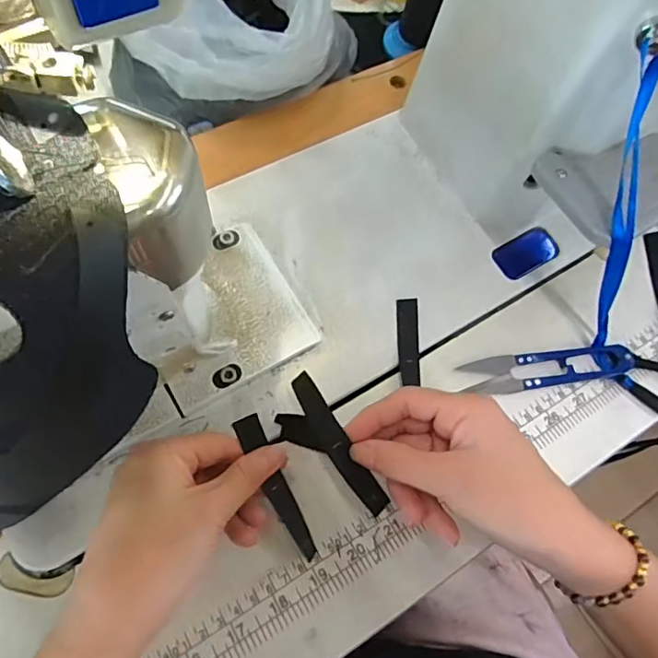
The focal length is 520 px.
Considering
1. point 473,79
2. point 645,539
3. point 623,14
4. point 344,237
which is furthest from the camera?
point 645,539

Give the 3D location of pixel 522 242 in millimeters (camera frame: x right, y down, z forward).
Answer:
(143, -64, 385)

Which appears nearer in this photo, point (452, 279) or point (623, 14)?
point (623, 14)

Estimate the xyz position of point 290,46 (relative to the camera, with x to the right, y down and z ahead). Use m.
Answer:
(-0.025, -0.186, 0.342)

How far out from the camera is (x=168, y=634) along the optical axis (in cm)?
27.7

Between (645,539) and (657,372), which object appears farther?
(645,539)

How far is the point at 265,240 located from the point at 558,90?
199 mm

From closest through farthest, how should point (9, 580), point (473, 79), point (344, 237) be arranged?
point (9, 580) → point (473, 79) → point (344, 237)

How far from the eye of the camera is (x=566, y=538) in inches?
9.76

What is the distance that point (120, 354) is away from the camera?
0.593 feet

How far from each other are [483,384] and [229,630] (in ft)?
0.690

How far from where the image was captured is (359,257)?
371 mm

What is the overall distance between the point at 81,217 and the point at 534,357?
11.67 inches

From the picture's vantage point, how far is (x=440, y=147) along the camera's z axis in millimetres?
384

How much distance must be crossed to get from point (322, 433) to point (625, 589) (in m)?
0.165

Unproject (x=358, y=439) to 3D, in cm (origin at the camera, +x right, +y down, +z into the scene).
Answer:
(1.6, 6.0, 28.4)

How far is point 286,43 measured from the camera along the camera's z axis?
0.341 metres

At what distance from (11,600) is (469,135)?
394 millimetres

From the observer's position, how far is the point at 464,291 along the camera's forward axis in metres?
0.376

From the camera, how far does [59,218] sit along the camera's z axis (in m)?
0.151

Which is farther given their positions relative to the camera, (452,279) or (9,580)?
(452,279)

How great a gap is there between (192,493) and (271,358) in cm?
10.9

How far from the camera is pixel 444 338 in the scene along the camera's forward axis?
0.358 m
